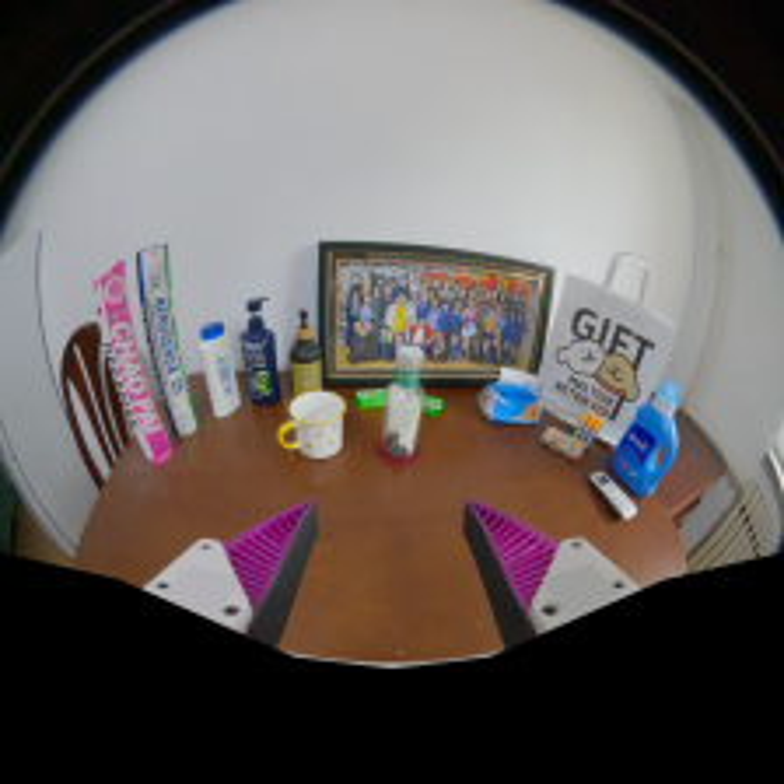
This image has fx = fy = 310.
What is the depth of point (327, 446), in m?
0.516
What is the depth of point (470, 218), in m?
0.657
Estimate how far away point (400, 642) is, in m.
0.268
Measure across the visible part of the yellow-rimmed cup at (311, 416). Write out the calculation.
Real size ≈ 11.5 cm
Edge pixels: (311, 393), (311, 456)
Size in the image = 456 − 393 = 63 px
